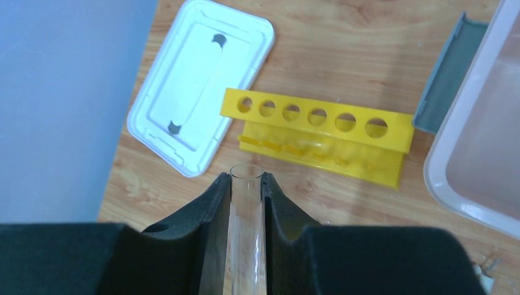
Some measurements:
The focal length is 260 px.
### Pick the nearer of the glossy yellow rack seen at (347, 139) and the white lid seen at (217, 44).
The glossy yellow rack.

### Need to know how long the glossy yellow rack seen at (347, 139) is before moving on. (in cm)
22.5 centimeters.

